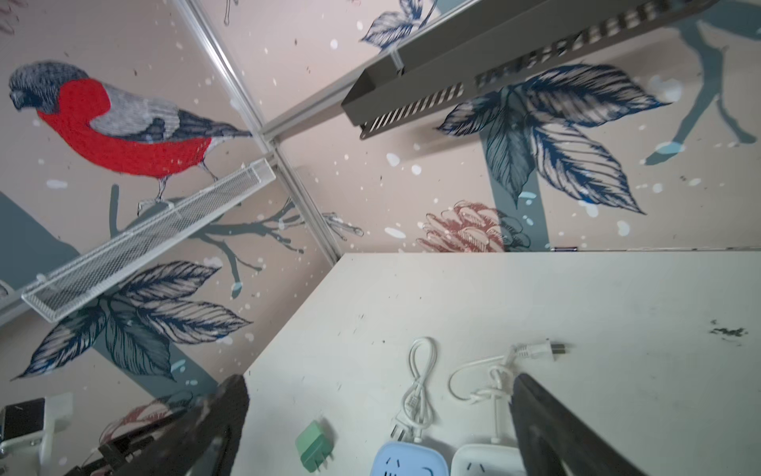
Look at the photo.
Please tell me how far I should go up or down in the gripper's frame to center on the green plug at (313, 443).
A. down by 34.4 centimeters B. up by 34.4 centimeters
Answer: A
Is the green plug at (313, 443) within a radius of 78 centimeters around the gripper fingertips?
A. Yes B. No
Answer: A
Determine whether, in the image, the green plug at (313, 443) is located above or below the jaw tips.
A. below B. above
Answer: A
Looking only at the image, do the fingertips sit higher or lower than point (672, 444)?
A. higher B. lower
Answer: A
